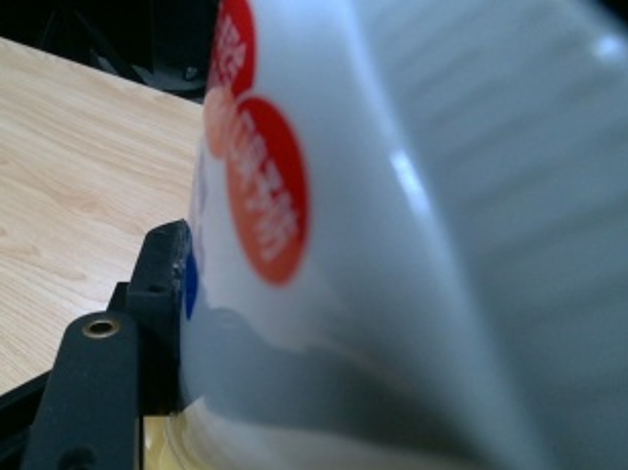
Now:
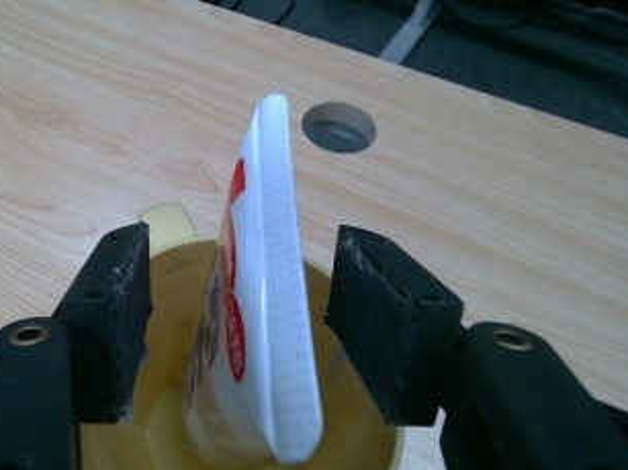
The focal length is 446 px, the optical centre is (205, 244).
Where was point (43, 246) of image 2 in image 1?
[77, 309]
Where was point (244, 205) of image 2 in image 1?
moved
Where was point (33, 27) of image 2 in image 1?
[71, 127]
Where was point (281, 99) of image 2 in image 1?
moved
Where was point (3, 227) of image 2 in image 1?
[43, 293]
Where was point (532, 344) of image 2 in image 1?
on the gripper
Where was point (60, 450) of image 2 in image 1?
on the gripper
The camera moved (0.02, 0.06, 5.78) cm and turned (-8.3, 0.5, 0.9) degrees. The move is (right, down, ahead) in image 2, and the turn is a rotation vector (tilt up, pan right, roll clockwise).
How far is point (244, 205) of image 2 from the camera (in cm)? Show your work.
Match in image 1: it moved, so can't triangulate
Estimated depth ≈ 7.5 cm
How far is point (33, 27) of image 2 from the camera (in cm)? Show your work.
Match in image 1: (71, 127)
Lens distortion: small
Corrected for the turn = (71, 127) rotated by (8.3, -0.5, -0.9) degrees = (57, 57)
Shift in y = 57 - 27 = 30 px
Pixels from centre = 57 - 244 = -187 px
Depth = (focal length × move down - pixels from centre × move ahead) / shift = (446 × 0.06 - (-187) × 5.78) / 30 = (26.76 - (-1080.86)) / 30 = 1107.62 / 30 = 36.9 cm
